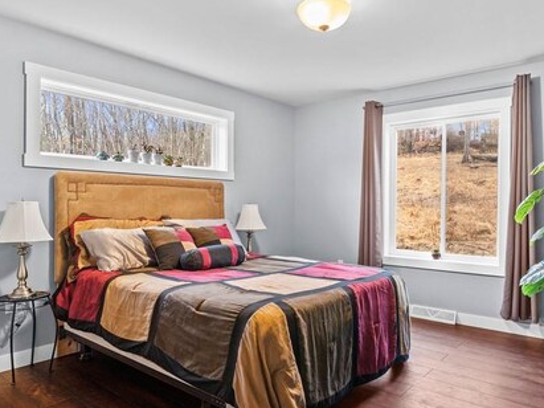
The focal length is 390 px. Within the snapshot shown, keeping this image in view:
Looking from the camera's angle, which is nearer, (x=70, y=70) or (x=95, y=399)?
(x=95, y=399)

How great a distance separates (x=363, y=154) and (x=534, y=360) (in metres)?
2.55

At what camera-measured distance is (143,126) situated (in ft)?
12.6

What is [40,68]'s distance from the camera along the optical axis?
10.1 feet

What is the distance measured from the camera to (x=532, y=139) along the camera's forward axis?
3.31 meters

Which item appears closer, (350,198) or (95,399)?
(95,399)

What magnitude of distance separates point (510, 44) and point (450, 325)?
2569 mm

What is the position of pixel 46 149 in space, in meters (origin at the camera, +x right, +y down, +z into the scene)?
(-1.74, -0.43, 3.29)

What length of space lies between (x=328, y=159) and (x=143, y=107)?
2184mm

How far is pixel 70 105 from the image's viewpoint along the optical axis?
11.2 ft

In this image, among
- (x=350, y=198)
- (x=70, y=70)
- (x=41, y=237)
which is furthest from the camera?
(x=350, y=198)

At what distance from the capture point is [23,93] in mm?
3032

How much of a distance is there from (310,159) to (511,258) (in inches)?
103

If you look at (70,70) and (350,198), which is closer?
(70,70)

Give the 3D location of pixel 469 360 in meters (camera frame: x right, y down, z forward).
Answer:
(1.49, 1.18, 2.82)

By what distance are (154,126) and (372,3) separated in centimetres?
233

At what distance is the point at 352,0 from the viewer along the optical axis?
2463mm

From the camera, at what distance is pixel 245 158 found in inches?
182

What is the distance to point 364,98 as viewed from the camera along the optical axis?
4516 mm

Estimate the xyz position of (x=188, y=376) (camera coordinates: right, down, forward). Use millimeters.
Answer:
(-410, 871, 2035)

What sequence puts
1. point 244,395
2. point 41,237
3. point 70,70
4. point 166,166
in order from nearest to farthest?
point 244,395 < point 41,237 < point 70,70 < point 166,166

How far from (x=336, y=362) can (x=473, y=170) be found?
2.68 meters

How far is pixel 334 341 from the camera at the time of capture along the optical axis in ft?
6.95
